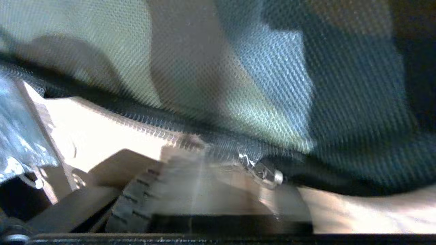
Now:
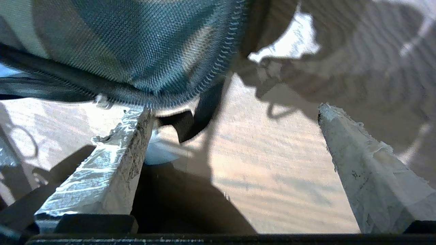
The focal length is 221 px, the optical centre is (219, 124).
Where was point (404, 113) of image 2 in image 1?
out of view
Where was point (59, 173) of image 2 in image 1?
[96, 175]
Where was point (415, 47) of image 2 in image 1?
out of view
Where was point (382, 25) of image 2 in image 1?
out of view
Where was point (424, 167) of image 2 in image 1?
out of view
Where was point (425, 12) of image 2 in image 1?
out of view
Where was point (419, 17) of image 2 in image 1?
out of view
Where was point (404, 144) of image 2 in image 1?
out of view
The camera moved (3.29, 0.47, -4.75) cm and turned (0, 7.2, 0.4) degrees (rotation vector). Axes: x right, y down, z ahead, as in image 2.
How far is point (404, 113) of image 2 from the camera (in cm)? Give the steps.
In image 1: out of view, so can't triangulate
Estimated depth ≈ 24.7 cm
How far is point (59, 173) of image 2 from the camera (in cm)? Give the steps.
In image 1: (96, 175)
Lens distortion: small
Without the rotation = (96, 175) rotated by (0, -7.2, -0.4) degrees = (57, 180)
Shift in y = 180 − 173 = 7 px, too small to triangulate
Estimated depth ≈ 50.5 cm
